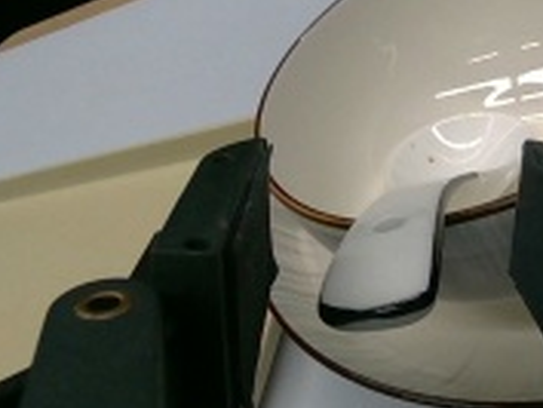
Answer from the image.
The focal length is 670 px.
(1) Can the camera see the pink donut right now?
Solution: Nope
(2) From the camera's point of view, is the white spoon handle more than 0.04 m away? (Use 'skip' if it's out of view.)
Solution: Yep
